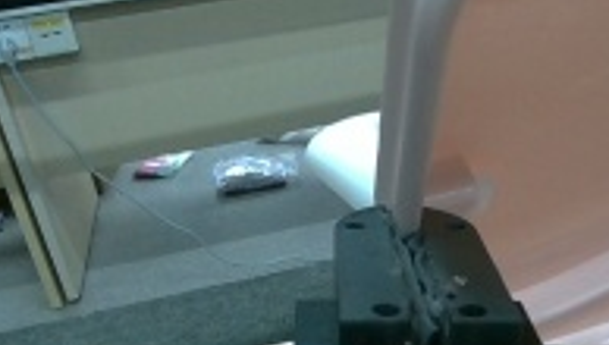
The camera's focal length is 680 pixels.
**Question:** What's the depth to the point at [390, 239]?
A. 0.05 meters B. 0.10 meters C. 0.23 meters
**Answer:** B. 0.10 meters

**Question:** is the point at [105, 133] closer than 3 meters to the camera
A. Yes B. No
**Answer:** A. Yes

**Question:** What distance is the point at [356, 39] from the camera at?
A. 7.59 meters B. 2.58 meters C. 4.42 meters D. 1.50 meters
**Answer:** D. 1.50 meters

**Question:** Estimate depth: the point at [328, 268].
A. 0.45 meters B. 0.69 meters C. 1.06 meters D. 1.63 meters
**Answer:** D. 1.63 meters

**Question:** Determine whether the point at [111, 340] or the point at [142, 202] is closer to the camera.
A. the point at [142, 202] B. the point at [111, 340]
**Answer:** B. the point at [111, 340]

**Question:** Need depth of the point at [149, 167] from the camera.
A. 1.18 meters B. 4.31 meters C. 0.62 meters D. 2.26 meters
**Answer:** D. 2.26 meters

